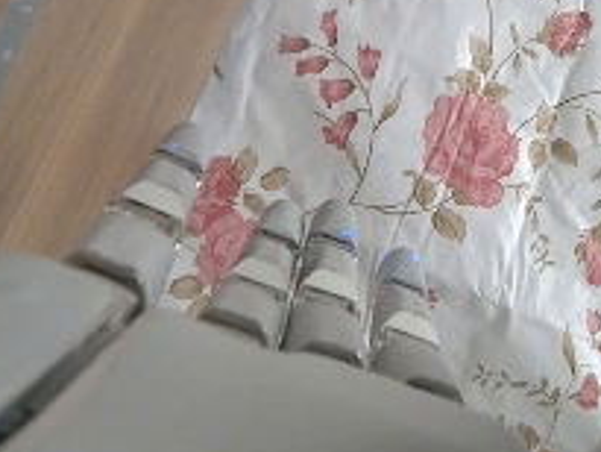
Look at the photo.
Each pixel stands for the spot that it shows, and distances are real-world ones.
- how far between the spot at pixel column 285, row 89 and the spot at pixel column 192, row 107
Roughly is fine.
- roughly 75 millimeters
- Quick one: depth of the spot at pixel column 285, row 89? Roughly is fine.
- roughly 499 millimeters
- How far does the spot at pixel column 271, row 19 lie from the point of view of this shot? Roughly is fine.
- roughly 497 millimeters
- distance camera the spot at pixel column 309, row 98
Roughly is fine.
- roughly 498 millimeters
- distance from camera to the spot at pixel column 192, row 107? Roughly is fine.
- roughly 463 millimeters
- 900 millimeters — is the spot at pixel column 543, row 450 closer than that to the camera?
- yes
